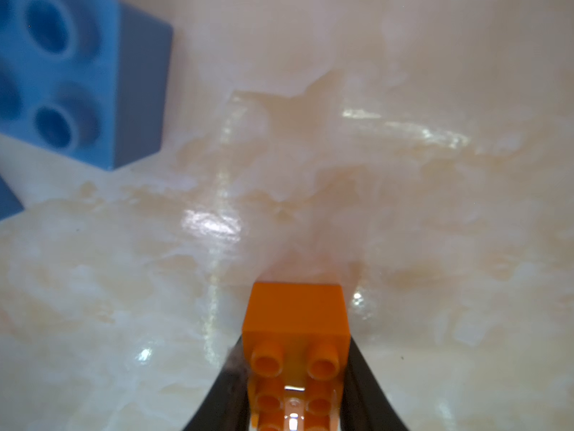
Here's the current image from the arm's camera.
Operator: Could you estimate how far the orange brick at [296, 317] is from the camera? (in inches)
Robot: 2.9 inches
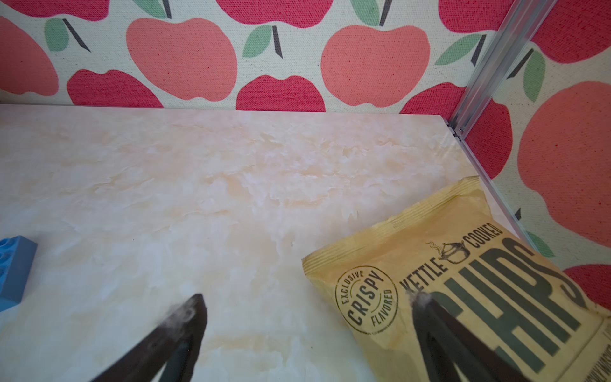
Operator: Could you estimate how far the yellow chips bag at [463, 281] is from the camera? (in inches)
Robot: 6.4 inches
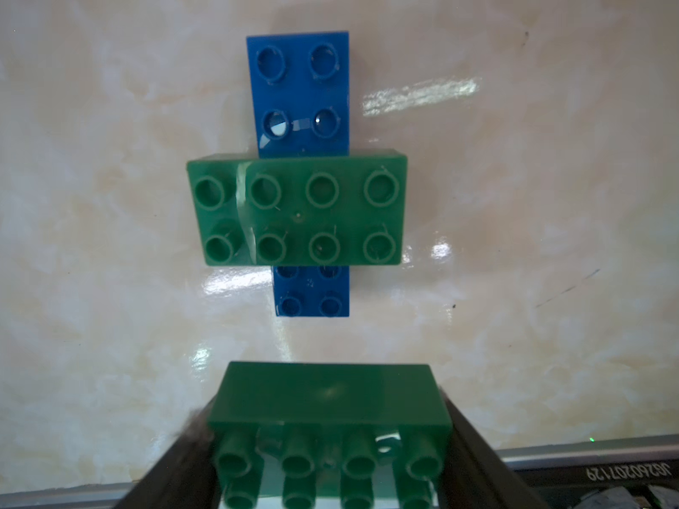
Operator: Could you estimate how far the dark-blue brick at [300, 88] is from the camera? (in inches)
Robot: 3.6 inches
